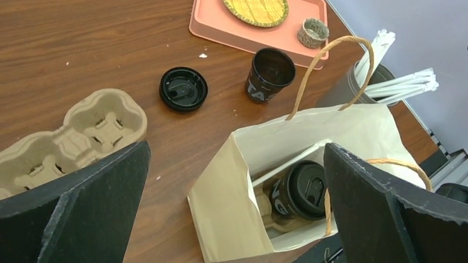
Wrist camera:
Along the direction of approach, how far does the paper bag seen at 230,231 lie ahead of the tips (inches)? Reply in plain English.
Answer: Approximately 1.2 inches.
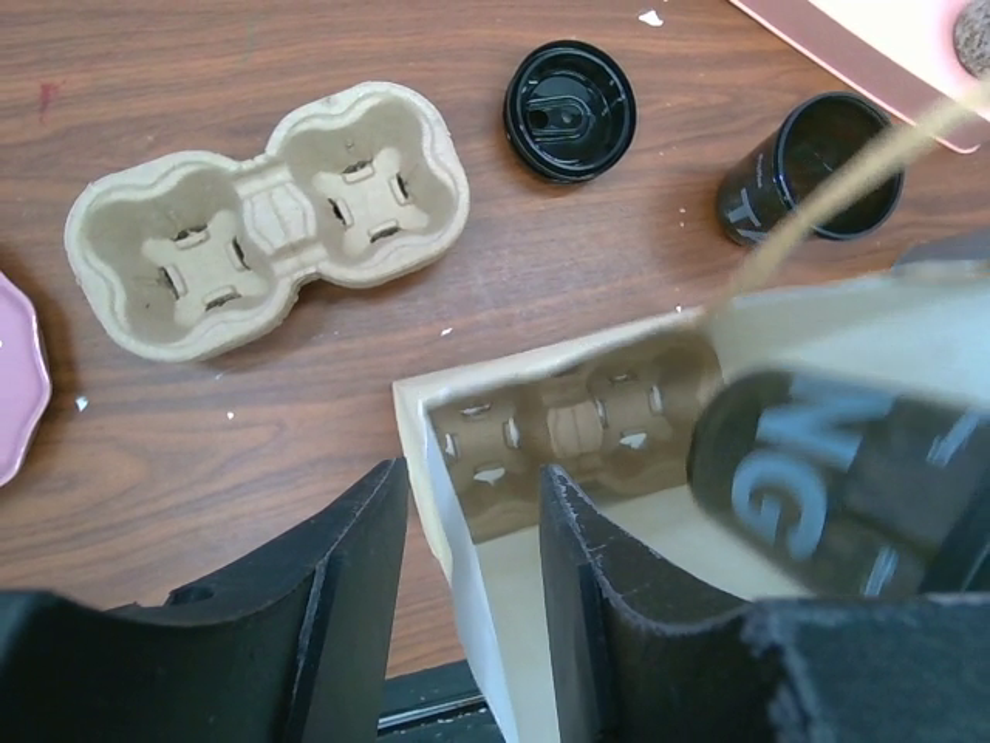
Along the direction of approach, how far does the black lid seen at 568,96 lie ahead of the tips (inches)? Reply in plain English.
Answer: Approximately 13.1 inches.
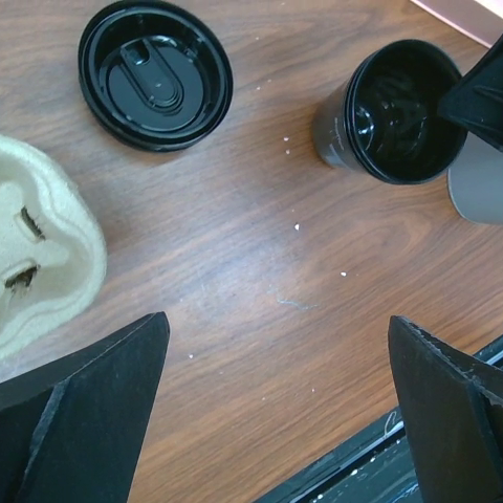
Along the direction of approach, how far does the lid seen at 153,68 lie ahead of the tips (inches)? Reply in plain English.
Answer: Approximately 7.1 inches.
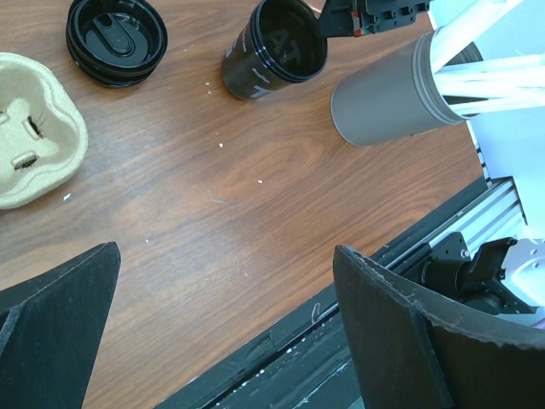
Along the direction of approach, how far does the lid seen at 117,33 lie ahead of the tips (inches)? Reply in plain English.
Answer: Approximately 10.8 inches.
